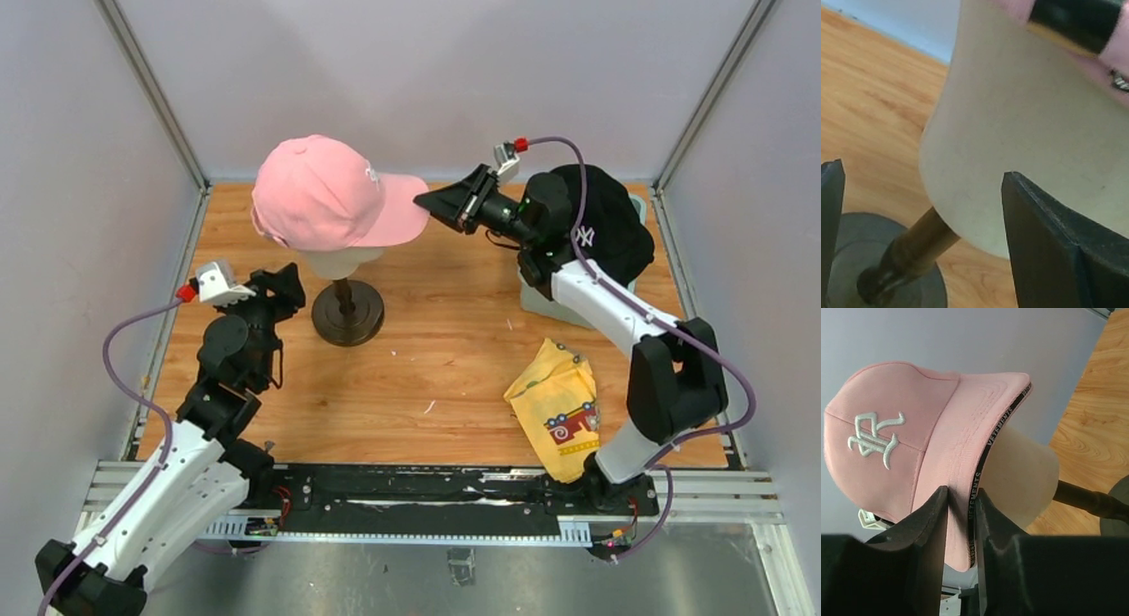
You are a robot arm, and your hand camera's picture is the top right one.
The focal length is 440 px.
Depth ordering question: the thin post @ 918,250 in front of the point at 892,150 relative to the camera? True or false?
true
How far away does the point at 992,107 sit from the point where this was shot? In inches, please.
7.3 inches
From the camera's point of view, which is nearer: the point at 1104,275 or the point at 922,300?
the point at 1104,275
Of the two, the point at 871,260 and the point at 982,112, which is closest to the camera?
the point at 982,112
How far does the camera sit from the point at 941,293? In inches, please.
16.6 inches
